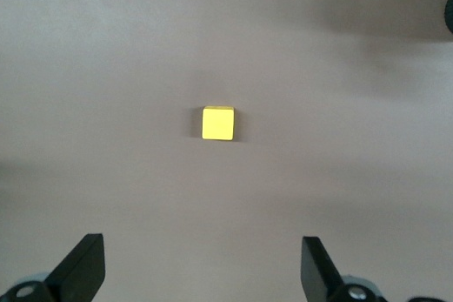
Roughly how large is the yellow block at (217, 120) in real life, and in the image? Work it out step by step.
True size ≈ 5.3 cm
Opposite edges: (217, 106), (217, 139)
Size in pixels = 139 - 106 = 33 px
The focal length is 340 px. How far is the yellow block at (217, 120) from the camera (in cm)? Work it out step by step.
Distance = focal length * true size / size in pixels = 340 * 5.3 / 33 = 54.6 cm
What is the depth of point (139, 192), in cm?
61.7
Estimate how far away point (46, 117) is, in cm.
59.8
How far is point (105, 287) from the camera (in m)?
0.647
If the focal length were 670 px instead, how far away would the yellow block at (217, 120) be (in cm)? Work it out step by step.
Distance = focal length * true size / size in pixels = 670 * 5.3 / 33 = 107.6 cm
